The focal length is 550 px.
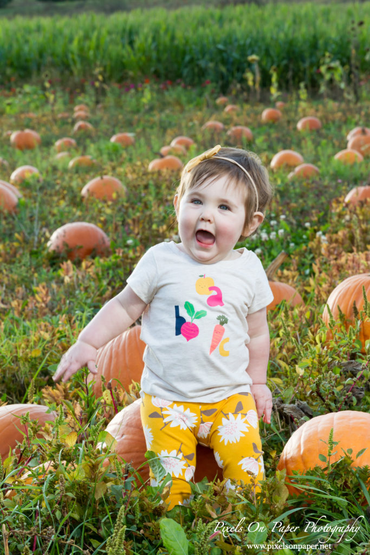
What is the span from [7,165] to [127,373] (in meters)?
6.23

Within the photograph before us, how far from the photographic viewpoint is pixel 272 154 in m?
8.16

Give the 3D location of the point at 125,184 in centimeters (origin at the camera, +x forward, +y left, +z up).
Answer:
(663, 71, 112)

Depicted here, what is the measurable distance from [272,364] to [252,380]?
2.39 feet

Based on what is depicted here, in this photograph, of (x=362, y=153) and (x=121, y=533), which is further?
(x=362, y=153)

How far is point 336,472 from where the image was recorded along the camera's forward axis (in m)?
1.85

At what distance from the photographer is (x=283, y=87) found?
571 inches

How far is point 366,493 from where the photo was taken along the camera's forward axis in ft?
5.92

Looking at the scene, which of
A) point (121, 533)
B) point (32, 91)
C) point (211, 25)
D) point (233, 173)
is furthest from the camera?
point (211, 25)

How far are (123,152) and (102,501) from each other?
24.2 feet

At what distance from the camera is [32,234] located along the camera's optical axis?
16.5ft

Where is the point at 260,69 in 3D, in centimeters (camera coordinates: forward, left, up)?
(1498, -206, 568)

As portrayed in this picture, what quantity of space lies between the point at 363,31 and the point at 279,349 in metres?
14.6

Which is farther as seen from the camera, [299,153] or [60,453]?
[299,153]

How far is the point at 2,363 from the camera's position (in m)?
3.10

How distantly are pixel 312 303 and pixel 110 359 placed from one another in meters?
1.44

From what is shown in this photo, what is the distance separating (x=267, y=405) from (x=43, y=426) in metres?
0.98

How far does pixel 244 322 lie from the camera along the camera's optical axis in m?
2.20

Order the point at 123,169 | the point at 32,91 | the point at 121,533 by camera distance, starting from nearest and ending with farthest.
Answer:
the point at 121,533, the point at 123,169, the point at 32,91

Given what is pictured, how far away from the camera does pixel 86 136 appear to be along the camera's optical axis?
34.5 feet

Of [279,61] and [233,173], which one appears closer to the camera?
[233,173]

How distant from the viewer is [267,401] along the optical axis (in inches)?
88.1

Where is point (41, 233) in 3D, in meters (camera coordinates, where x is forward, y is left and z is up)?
(5.10, 1.34, 0.41)
